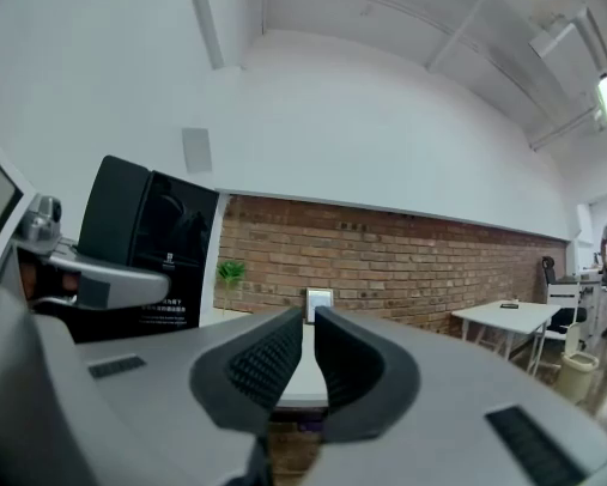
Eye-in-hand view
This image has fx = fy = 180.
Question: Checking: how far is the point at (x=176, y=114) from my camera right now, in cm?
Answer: That's 60.7 cm.

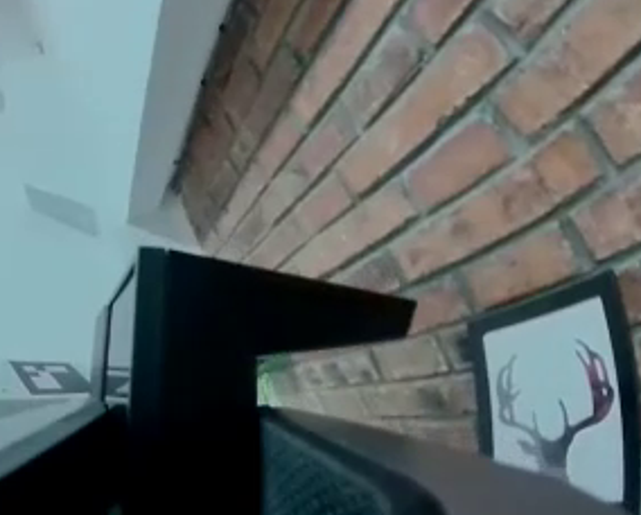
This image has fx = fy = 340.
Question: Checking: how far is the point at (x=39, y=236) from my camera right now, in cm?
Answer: That's 70.9 cm.

